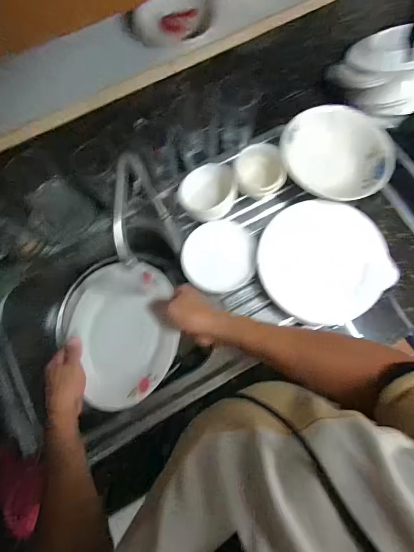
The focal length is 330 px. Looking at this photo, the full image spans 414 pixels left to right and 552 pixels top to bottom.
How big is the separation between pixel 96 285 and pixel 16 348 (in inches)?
10.89

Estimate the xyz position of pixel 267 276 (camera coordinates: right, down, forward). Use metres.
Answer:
(0.120, 0.001, 0.636)

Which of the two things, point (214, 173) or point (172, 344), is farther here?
point (214, 173)

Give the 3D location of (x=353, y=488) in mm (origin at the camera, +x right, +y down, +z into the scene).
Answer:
(93, 135, 201)

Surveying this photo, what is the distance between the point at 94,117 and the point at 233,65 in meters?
0.275

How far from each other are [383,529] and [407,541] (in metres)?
0.012

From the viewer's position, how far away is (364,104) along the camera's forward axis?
688 mm

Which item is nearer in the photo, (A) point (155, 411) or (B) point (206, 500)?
(B) point (206, 500)

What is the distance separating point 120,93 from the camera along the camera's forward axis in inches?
14.69

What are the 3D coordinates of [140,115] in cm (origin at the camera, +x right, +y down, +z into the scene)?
(-12.1, -29.5, 61.1)

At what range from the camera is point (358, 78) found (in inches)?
26.19

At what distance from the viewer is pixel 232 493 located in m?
0.253

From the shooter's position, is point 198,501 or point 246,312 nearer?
point 198,501

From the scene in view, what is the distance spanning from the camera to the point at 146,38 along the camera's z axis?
0.365 m

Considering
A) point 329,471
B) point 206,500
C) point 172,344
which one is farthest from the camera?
point 172,344

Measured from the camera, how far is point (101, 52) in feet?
1.496

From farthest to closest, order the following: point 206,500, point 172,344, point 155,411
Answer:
1. point 155,411
2. point 172,344
3. point 206,500

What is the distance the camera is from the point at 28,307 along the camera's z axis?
76.9 centimetres

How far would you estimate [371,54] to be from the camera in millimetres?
640

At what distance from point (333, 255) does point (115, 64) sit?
0.487 m

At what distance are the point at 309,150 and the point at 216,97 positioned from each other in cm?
22.0

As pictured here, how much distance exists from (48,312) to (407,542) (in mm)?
833

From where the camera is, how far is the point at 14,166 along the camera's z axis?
0.522 m
